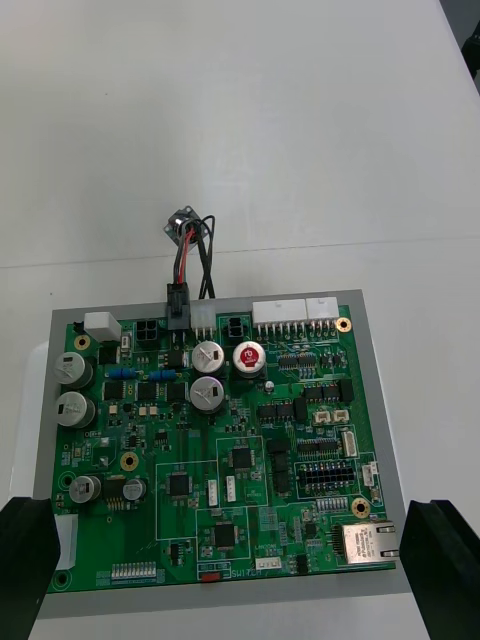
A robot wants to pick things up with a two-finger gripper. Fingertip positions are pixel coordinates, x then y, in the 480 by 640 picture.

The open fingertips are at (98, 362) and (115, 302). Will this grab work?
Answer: Yes

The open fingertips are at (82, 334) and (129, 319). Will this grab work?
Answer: Yes

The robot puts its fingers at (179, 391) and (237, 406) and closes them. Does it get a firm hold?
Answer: Yes

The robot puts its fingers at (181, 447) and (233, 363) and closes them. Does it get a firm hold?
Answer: No

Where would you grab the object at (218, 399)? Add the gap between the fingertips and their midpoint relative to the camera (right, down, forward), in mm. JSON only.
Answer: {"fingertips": [[171, 400], [246, 395]], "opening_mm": 42, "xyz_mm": [-14, 43, 220]}

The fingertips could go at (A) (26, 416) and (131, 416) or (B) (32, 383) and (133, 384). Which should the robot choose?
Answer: A

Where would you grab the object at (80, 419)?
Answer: [[27, 412], [130, 414]]

